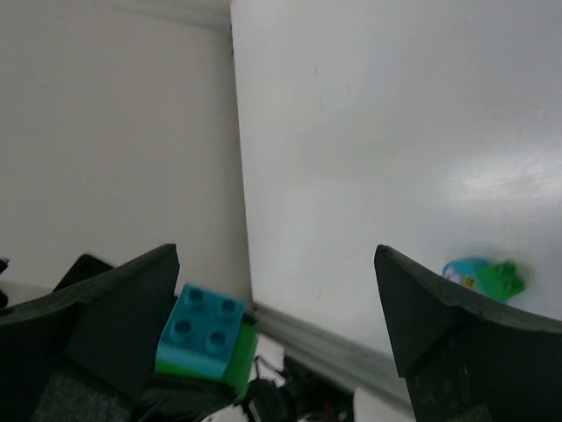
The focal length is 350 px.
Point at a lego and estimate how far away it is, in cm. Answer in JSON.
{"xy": [198, 340], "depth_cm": 15.1}
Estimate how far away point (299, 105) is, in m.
0.603
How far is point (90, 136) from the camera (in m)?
0.704
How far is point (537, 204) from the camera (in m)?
0.308
